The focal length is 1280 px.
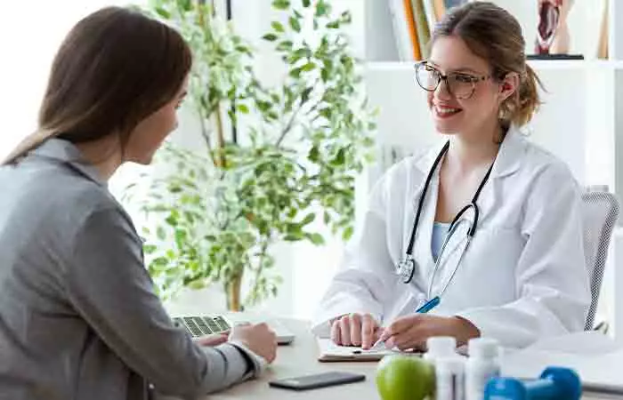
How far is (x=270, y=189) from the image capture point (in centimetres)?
401

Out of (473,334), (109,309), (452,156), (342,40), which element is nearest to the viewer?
(109,309)

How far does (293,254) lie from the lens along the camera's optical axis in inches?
185

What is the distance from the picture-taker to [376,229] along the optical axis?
2.87 m

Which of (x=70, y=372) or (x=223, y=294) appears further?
(x=223, y=294)

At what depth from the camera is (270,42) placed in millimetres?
4492

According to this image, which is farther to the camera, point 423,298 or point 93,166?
point 423,298

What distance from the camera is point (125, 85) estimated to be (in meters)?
2.03

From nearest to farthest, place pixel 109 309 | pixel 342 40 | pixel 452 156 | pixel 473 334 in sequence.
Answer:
1. pixel 109 309
2. pixel 473 334
3. pixel 452 156
4. pixel 342 40

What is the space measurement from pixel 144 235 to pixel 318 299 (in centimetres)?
83

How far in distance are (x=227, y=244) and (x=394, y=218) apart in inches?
48.1

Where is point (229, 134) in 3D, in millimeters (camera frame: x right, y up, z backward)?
(-290, 231, -4516)

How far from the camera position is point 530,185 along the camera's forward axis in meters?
2.70

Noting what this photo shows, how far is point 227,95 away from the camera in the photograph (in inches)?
158

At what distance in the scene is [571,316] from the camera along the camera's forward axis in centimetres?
258

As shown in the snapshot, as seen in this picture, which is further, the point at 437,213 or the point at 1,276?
the point at 437,213

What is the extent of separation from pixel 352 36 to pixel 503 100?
124 centimetres

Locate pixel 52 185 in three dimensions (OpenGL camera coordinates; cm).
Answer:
(-40, 2, -199)

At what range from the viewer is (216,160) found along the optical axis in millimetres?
4129

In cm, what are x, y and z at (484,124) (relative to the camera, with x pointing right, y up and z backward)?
(38, 16, -280)

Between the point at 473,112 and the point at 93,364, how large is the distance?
3.72 ft

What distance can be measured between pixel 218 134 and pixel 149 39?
2.09 metres

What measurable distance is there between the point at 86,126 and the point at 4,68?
5.43 feet
